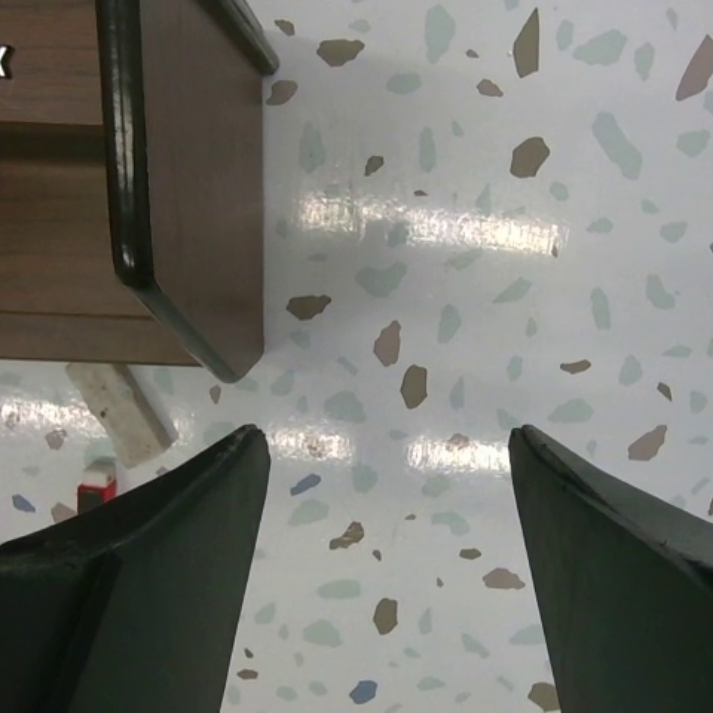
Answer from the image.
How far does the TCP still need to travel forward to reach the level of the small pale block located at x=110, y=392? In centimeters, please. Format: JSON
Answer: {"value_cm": 7}
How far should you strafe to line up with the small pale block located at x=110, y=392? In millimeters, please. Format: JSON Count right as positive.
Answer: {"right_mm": -123}
